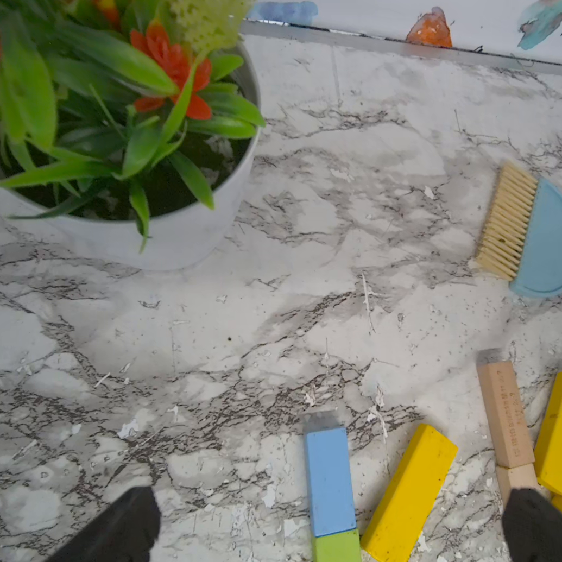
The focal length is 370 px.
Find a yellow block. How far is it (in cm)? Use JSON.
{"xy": [397, 523], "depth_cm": 24.9}
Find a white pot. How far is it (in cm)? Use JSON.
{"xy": [107, 236], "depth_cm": 16.5}
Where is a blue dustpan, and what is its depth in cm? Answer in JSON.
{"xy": [556, 260], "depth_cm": 35.1}
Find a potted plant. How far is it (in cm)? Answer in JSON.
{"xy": [93, 73], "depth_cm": 10.9}
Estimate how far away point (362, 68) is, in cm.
35.7
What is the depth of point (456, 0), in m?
0.366
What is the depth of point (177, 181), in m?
0.160
